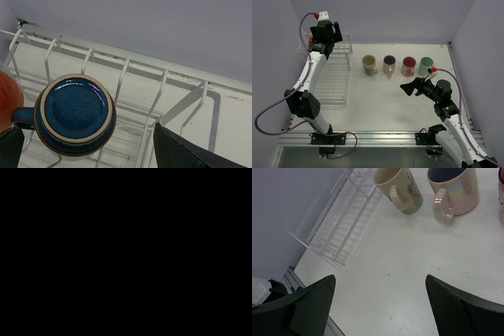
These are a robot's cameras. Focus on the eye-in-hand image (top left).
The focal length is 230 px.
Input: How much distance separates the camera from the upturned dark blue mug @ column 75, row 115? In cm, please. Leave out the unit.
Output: 15.7
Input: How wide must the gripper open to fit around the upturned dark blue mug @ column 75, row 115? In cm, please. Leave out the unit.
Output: 5.9
